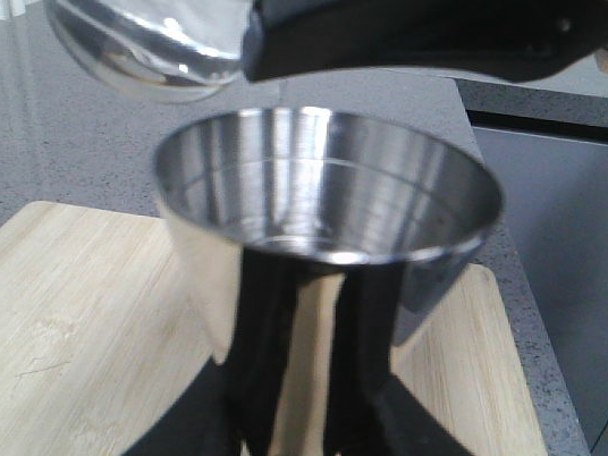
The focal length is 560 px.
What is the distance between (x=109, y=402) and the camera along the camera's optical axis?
22.2cm

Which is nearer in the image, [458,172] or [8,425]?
[458,172]

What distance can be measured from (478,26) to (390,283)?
7.3 centimetres

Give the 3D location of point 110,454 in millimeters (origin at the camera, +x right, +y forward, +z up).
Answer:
(-70, 203, -81)

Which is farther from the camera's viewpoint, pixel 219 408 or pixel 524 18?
pixel 524 18

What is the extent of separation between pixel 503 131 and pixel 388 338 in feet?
2.431

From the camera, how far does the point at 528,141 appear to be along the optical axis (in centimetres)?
75.5

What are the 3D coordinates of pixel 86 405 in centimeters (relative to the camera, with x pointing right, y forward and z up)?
(-8.5, 22.0, -6.9)

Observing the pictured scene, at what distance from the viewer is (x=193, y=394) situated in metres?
0.090

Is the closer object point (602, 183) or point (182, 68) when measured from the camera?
point (182, 68)

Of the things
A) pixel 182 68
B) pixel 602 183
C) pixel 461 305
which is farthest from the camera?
pixel 602 183

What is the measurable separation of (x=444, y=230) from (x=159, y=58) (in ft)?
0.205

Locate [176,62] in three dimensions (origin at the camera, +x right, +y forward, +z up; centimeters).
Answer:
(-2.4, 10.7, 3.2)

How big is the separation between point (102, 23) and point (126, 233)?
0.761 feet

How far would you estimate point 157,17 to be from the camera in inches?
4.04

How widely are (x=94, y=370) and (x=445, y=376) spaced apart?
15.1 cm

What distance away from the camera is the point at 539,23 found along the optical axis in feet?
0.381

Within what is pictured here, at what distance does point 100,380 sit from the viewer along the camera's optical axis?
23.0cm

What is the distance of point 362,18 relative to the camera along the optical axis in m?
0.090

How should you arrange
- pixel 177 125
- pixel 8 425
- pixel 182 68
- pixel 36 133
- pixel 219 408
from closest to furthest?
1. pixel 219 408
2. pixel 182 68
3. pixel 8 425
4. pixel 36 133
5. pixel 177 125

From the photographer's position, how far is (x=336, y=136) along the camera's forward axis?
9.6 centimetres

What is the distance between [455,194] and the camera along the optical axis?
0.084m

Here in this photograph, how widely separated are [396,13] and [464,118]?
1.759 ft
